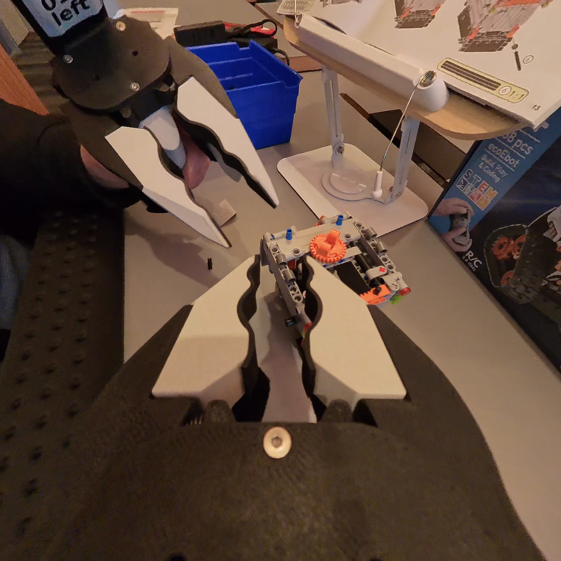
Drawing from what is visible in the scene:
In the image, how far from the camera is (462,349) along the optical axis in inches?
9.82

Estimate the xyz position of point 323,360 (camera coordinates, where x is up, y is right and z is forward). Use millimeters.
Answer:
(-24, 13, 72)

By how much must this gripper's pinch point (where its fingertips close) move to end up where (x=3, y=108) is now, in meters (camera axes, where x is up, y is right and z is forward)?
(0.182, -0.317, 0.117)

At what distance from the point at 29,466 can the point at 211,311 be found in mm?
221

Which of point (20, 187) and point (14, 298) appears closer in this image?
point (14, 298)

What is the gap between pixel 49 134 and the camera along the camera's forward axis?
0.854 feet

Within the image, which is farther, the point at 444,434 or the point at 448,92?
the point at 448,92

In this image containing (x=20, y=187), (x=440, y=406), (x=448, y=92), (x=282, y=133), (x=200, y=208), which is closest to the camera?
(x=440, y=406)

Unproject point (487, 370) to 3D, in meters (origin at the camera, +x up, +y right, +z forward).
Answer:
(-0.091, 0.210, 0.238)

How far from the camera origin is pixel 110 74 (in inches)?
5.95

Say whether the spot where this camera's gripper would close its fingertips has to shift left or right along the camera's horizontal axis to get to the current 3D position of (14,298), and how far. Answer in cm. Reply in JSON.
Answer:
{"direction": "left", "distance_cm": 29.1}

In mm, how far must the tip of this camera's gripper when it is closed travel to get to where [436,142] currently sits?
513

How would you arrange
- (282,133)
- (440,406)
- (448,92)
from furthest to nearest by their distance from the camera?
(282,133)
(448,92)
(440,406)

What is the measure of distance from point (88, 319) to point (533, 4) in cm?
43.7

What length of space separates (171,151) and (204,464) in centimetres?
21.3

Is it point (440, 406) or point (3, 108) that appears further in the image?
point (3, 108)

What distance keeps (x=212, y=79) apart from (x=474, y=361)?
0.342 m

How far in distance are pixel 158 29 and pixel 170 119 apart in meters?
0.927

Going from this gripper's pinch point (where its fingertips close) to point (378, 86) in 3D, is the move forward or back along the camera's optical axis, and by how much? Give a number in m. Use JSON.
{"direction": "forward", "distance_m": 0.073}

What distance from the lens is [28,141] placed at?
0.262m

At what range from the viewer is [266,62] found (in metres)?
0.447

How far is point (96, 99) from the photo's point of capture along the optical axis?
0.149 m

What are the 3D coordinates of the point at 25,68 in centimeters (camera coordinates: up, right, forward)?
(229.6, -276.8, 255.3)

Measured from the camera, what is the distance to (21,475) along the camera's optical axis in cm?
17.2

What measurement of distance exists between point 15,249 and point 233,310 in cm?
36.5

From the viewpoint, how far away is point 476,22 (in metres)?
0.177

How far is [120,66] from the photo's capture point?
0.152 metres
